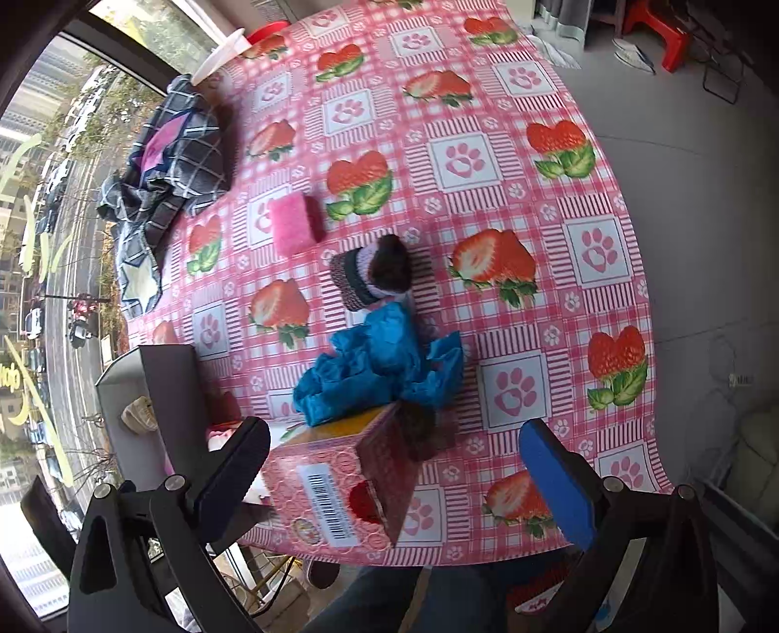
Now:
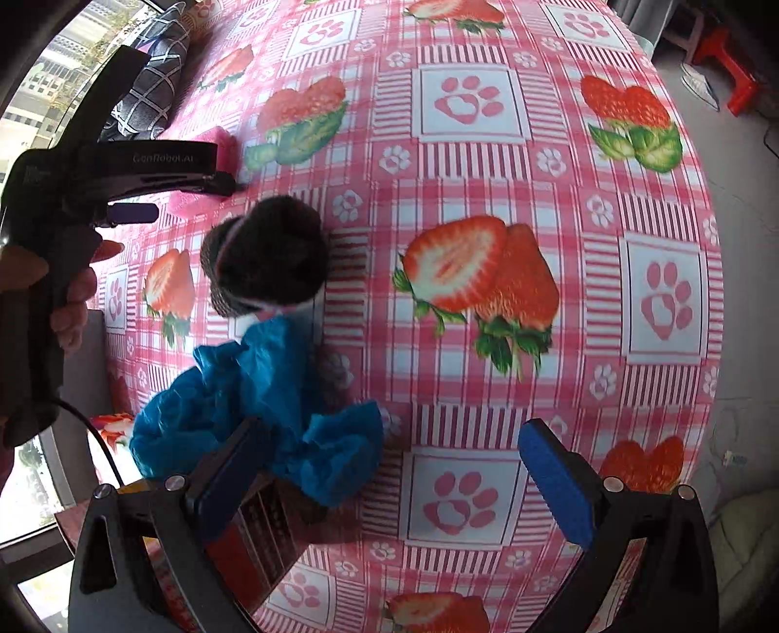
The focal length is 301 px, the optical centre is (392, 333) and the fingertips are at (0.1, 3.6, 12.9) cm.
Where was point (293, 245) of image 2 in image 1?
[400, 260]
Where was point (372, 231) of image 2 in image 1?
[430, 248]
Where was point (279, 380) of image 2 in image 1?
[406, 331]
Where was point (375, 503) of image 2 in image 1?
[464, 407]
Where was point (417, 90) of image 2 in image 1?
[433, 159]
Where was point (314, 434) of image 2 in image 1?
[434, 352]
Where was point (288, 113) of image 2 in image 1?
[350, 179]
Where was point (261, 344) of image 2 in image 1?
[387, 317]
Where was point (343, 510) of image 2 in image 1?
[444, 423]
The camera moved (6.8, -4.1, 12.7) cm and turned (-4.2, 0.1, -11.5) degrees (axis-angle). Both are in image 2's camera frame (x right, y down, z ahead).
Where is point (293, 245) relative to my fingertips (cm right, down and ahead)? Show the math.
Same point in image 1: (400, 260)
Lens distortion: small
Corrected for the turn = (400, 260) rotated by (4.2, -0.1, 11.5) degrees = (417, 239)
Parallax in x = 417 - 293 = 124 px
Pixels from centre = 417 - 392 = 25 px
Depth = (focal length · move right - pixels from centre · move ahead) / parallax = (301 · 6.8 - 25 · 12.7) / 124 = (2046.8 - 317.5) / 124 = 1729.3 / 124 = 13.9 cm
Right of the camera ≈ -5.0 cm
Down from the camera ≈ -4.4 cm
Offset = (right, down, depth) - fingertips = (-5.0, -4.4, 13.9) - (0.1, 3.6, 12.9) = (-5.1, -8.0, 1.0) cm
Would closing now pinch that exact spot? no
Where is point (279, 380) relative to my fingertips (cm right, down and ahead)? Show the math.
Same point in image 1: (406, 331)
Lens distortion: small
Corrected for the turn = (406, 331) rotated by (4.2, -0.1, 11.5) degrees = (408, 312)
Parallax in x = 408 - 279 = 129 px
Pixels from centre = 408 - 392 = 16 px
Depth = (focal length · move right - pixels from centre · move ahead) / parallax = (301 · 6.8 - 16 · 12.7) / 129 = (2046.8 - 203.2) / 129 = 1843.6 / 129 = 14.3 cm
Right of the camera ≈ -5.7 cm
Down from the camera ≈ 2.4 cm
Offset = (right, down, depth) - fingertips = (-5.7, 2.4, 14.3) - (0.1, 3.6, 12.9) = (-5.8, -1.2, 1.4) cm
Would closing now pinch that exact spot? no
